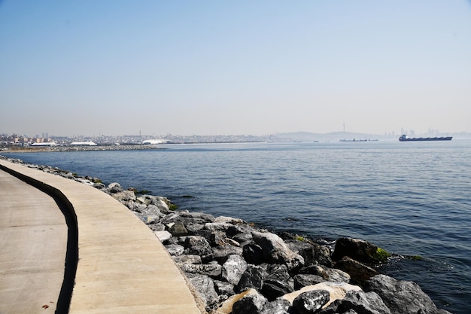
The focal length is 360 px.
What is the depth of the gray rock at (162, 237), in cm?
793.4
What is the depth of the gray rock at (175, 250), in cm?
714.1
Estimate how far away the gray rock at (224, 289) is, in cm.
566.0
